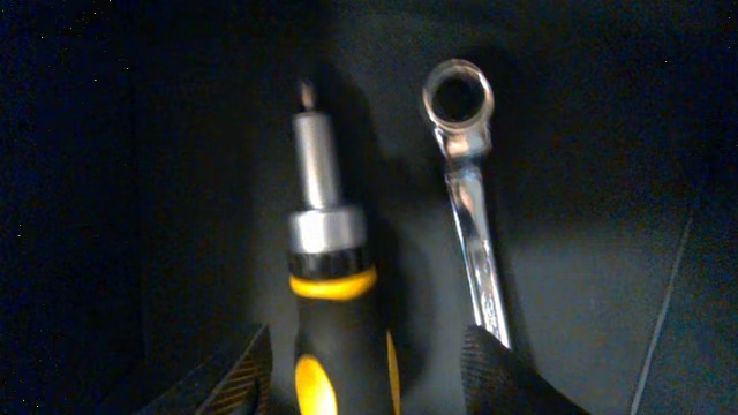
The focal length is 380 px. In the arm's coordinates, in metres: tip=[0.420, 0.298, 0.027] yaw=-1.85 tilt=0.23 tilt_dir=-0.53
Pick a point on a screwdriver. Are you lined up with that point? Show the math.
Screwdriver: at (334, 300)
Spot straight below the gripper: (364, 334)
Gap right in the image ~ -0.008 m
Gap up in the image ~ 0.009 m
Image right, in the arm's axes = (cos(yaw), sin(yaw)) = (cos(-1.85), sin(-1.85)) = (-0.276, -0.961)
Image up, in the arm's axes = (-sin(yaw), cos(yaw)) = (0.961, -0.276)
Move = gap right * image right + gap up * image up = -0.008 * (-0.276, -0.961) + 0.009 * (0.961, -0.276) = (0.011, 0.005) m
Goal = tip + move = (0.420, 0.298) + (0.011, 0.005) = (0.431, 0.303) m
Distance to move = sqrt(0.011**2 + 0.005**2) = 0.012 m
Lined up (within 0.02 m)? 0.012 < 0.02, so yes
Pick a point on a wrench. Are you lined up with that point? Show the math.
Wrench: at (473, 219)
Spot straight below the gripper: (364, 334)
Gap right in the image ~ 0.034 m
Gap up in the image ~ 0.026 m
Image right, in the arm's axes = (cos(yaw), sin(yaw)) = (cos(-1.85), sin(-1.85)) = (-0.276, -0.961)
Image up, in the arm's axes = (-sin(yaw), cos(yaw)) = (0.961, -0.276)
Move = gap right * image right + gap up * image up = 0.034 * (-0.276, -0.961) + 0.026 * (0.961, -0.276) = (0.016, -0.040) m
Goal = tip + move = (0.420, 0.298) + (0.016, -0.040) = (0.436, 0.258) m
Distance to move = sqrt(0.016**2 + (-0.040)**2) = 0.043 m
Lined up (within 0.02 m)? 0.043 >= 0.02, so no
